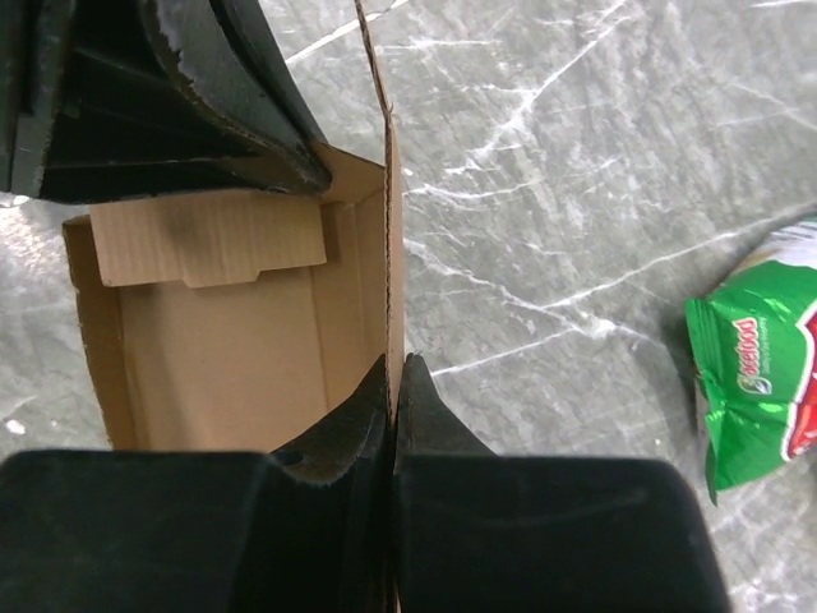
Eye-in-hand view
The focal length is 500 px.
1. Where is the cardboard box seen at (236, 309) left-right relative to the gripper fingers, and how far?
Left 3.4 inches.
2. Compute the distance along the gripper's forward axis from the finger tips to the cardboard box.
3.1 inches.
